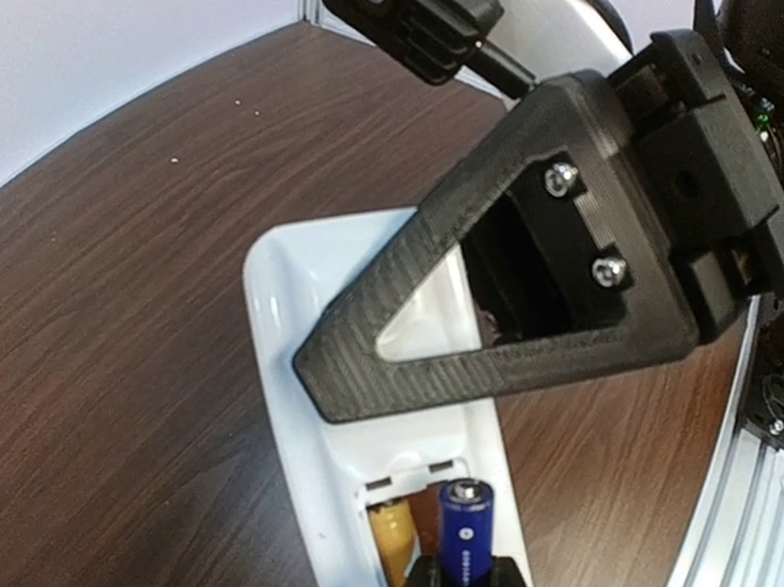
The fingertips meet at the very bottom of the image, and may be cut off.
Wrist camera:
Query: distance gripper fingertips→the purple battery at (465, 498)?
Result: 2 cm
